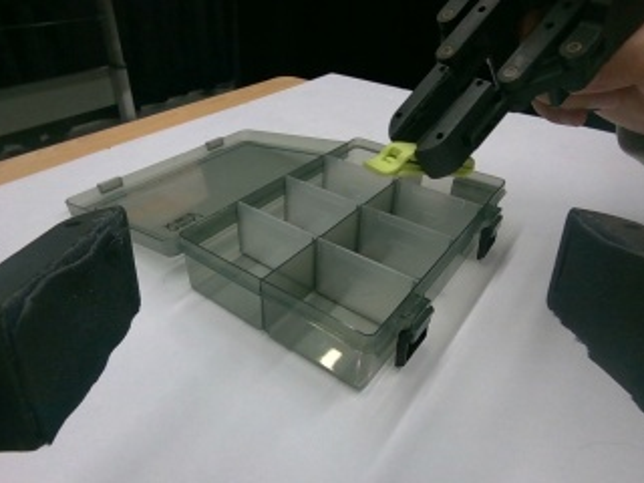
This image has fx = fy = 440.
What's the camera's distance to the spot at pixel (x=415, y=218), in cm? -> It's 32.1 centimeters away.
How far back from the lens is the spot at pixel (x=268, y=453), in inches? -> It's 7.4 inches away.
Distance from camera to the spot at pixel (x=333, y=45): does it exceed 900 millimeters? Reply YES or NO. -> YES.
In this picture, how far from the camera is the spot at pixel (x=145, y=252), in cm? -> Its depth is about 30.2 centimeters.
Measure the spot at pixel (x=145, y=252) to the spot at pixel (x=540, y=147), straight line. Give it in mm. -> About 432 millimeters, straight-line.
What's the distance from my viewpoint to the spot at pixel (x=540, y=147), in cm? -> Roughly 49.6 centimeters from the viewpoint.
